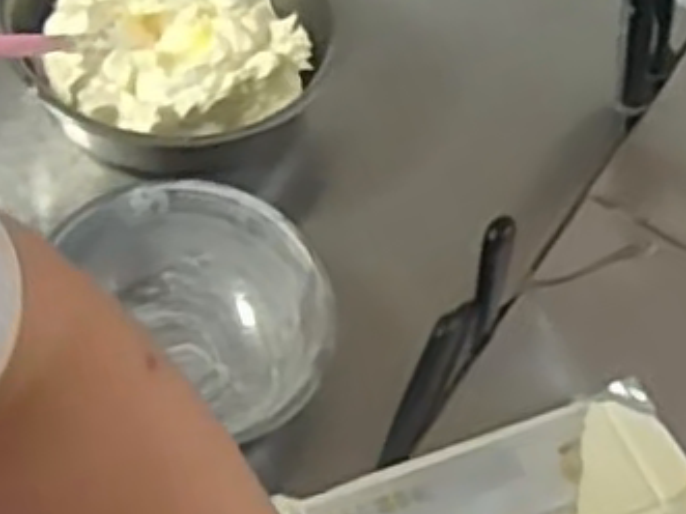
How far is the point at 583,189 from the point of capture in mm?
1068

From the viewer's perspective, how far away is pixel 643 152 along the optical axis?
1.060m

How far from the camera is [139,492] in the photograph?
45.9 centimetres

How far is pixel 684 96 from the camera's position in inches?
40.83

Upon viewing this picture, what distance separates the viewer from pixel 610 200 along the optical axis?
3.458 feet

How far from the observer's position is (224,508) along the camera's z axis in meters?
0.463
